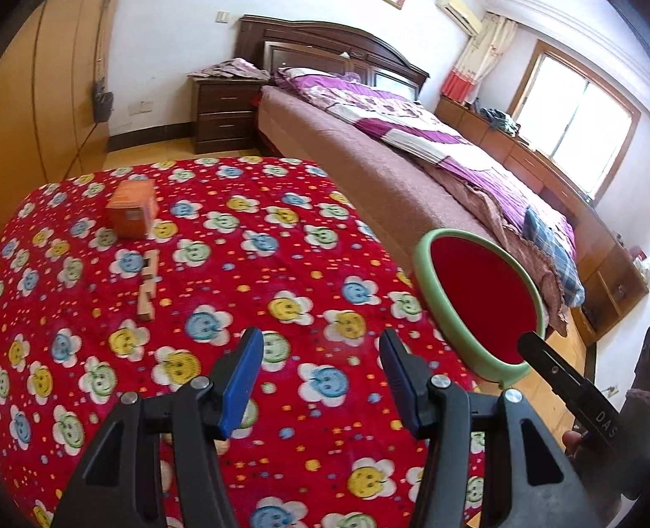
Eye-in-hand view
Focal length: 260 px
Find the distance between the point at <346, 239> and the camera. ~30.5 cm
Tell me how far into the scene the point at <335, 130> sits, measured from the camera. ~99.0 cm
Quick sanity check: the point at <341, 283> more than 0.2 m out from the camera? yes
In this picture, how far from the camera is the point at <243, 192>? ~32.2 cm
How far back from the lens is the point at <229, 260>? ~24.2 cm
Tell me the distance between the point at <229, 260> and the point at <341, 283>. ~11.4 cm
